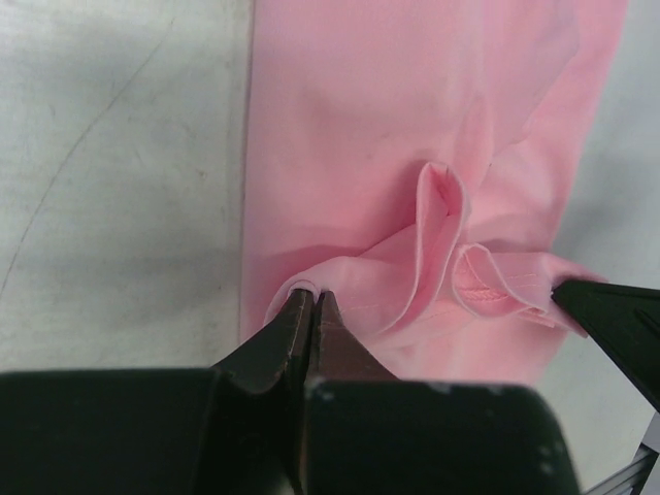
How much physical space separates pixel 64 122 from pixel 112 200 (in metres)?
0.028

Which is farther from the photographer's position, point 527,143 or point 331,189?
point 527,143

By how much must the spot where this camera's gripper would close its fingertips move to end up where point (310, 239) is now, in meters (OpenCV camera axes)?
(-0.002, -0.022, 0.028)

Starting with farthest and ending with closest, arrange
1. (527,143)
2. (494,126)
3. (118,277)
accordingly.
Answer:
(527,143), (494,126), (118,277)

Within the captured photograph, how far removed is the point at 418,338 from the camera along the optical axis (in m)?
0.209

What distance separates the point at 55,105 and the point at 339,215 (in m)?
0.109

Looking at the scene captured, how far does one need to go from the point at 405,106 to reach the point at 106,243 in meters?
0.132

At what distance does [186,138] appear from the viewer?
0.475 ft

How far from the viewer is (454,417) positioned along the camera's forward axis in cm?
3.1

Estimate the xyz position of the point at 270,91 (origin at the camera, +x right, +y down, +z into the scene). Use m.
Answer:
(-0.021, -0.060, 0.151)

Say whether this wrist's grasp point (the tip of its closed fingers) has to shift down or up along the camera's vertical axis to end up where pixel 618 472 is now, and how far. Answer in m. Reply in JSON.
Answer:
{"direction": "down", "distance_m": 0.291}

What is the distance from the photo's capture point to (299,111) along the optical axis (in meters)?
0.158

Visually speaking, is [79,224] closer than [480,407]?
No

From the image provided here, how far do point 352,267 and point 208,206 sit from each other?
61mm

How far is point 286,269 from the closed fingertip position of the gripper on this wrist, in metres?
0.032

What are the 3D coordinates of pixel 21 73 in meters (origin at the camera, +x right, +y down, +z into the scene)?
(-0.090, -0.052, 0.117)

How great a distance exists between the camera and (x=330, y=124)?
16.5 cm

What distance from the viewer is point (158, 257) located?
0.154 meters

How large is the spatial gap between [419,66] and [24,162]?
0.493ft

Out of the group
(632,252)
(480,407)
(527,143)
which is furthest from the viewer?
(632,252)

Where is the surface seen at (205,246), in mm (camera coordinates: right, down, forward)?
(-49, -2, 162)

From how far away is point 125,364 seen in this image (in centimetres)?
16.1

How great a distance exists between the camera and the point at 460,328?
0.221 m

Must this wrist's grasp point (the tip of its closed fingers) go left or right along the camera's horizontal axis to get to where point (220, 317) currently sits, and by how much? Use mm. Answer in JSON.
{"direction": "left", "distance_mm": 42}

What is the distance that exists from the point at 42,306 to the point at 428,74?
6.90 inches

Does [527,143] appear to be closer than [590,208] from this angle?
Yes

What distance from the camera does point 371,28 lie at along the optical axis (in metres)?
0.159
